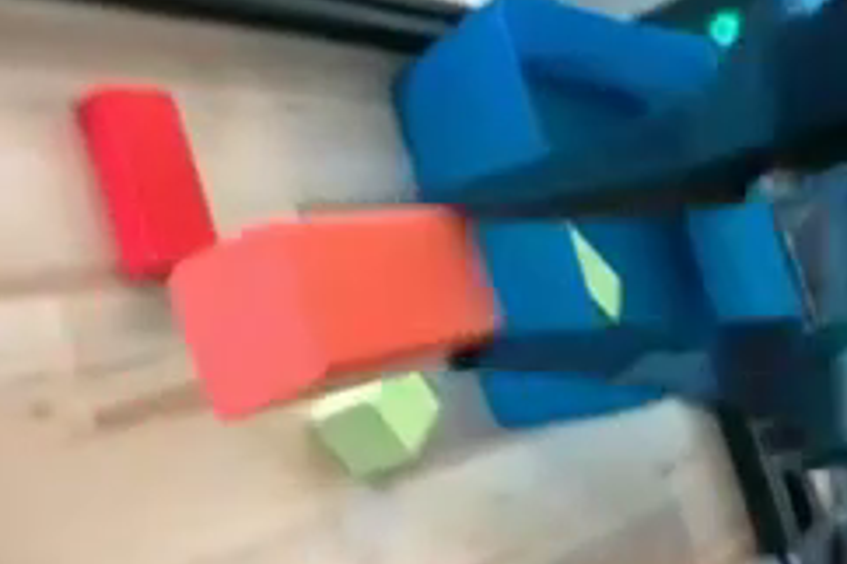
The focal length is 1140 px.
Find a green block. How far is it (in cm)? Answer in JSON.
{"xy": [372, 418], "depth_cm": 40.6}
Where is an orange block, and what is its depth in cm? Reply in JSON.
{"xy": [327, 299], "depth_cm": 21.4}
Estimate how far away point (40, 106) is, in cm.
35.2
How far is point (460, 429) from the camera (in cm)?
48.8
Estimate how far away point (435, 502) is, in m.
0.46
